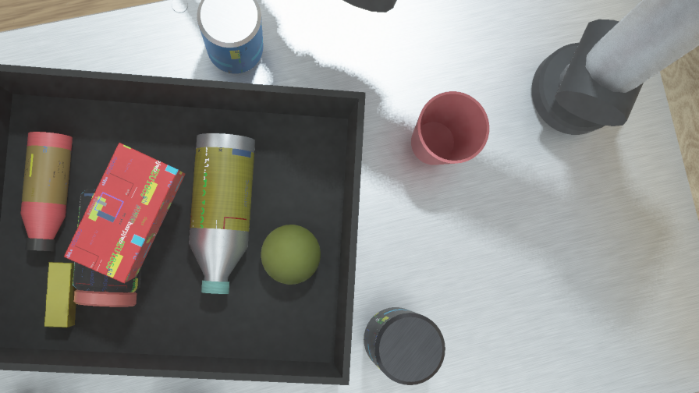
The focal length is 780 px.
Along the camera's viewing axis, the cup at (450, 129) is ninety-three centimetres out.
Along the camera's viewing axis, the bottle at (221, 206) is eighty-four centimetres out.
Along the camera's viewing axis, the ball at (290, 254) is eighty-four centimetres out.
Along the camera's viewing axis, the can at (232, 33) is eighty centimetres out.
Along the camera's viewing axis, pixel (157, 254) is eighty-nine centimetres out.
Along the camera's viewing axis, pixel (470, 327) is ninety-two centimetres out.
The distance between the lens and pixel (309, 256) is eighty-five centimetres.
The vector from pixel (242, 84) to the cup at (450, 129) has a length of twenty-seven centimetres.
